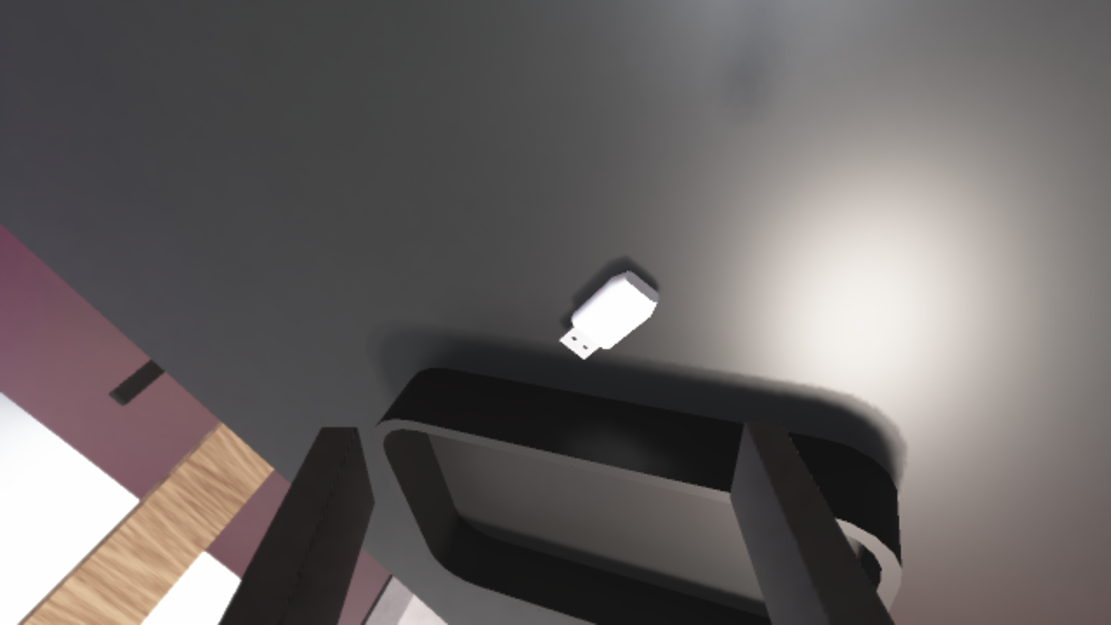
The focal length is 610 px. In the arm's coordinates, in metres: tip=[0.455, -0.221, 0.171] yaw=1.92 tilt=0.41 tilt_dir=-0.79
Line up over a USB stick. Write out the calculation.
USB stick: pixel (610, 315)
Where the gripper would land: (655, 234)
Error right in the image ≈ -0.011 m
Error up in the image ≈ -0.030 m
Image right, in the arm's axes = (cos(yaw), sin(yaw)) = (cos(1.92), sin(1.92)) = (-0.342, 0.940)
Image up, in the arm's axes = (-sin(yaw), cos(yaw)) = (-0.940, -0.342)
Move = error right × image right + error up × image up = -0.011 × (-0.342, 0.940) + (-0.030) × (-0.940, -0.342) = (0.032, 0.000) m
Goal = tip + move = (0.455, -0.221) + (0.032, 0.000) = (0.487, -0.221) m
Length of the move = √(0.032² + 0.000²) = 0.032 m
Lined up before moving (within 0.02 m)? 0.032 ≥ 0.02, so no
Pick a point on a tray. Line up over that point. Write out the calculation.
Tray: pixel (596, 519)
Where the gripper would land: (655, 234)
Error right in the image ≈ -0.012 m
Error up in the image ≈ -0.168 m
Image right, in the arm's axes = (cos(yaw), sin(yaw)) = (cos(1.92), sin(1.92)) = (-0.342, 0.940)
Image up, in the arm's axes = (-sin(yaw), cos(yaw)) = (-0.940, -0.342)
Move = error right × image right + error up × image up = -0.012 × (-0.342, 0.940) + (-0.168) × (-0.940, -0.342) = (0.162, 0.046) m
Goal = tip + move = (0.455, -0.221) + (0.162, 0.046) = (0.617, -0.175) m
Length of the move = √(0.162² + 0.046²) = 0.168 m
Lined up before moving (within 0.02 m)? 0.168 ≥ 0.02, so no
